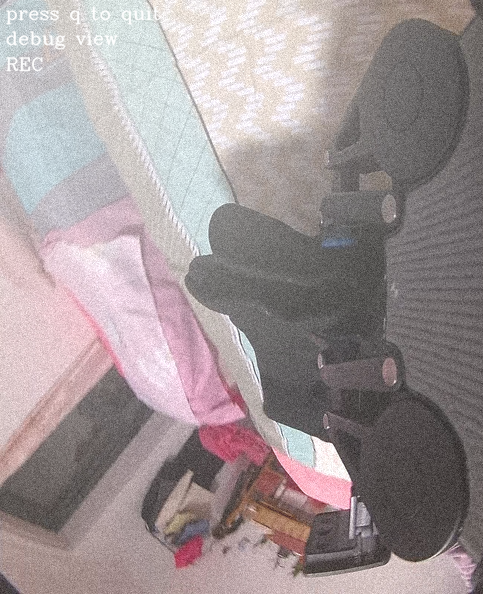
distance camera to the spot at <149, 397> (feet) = 4
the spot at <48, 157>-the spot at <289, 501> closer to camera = spot at <48, 157>
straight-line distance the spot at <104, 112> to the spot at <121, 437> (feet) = 7
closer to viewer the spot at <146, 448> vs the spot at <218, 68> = spot at <218, 68>
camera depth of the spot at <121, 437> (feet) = 6
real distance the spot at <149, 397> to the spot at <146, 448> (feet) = 3
